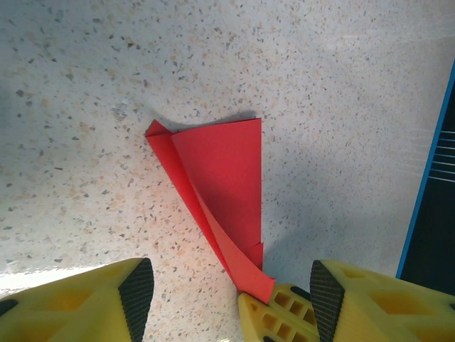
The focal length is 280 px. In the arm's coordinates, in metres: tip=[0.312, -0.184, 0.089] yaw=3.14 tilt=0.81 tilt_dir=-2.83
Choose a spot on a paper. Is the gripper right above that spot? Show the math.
Paper: pixel (210, 163)
Spot straight below the gripper: (128, 208)
Error right in the image ≈ 0.056 m
Error up in the image ≈ 0.017 m
Image right, in the arm's axes = (cos(yaw), sin(yaw)) = (cos(3.14), sin(3.14)) = (-1.000, 0.002)
Image up, in the arm's axes = (-sin(yaw), cos(yaw)) = (-0.002, -1.000)
Move = error right * image right + error up * image up = 0.056 * (-1.000, 0.002) + 0.017 * (-0.002, -1.000) = (-0.056, -0.017) m
New position = tip + move = (0.312, -0.184) + (-0.056, -0.017) = (0.256, -0.201) m
Distance to move = sqrt((-0.056)^2 + (-0.017)^2) = 0.059 m
Lined up (within 0.02 m)? 0.059 >= 0.02, so no
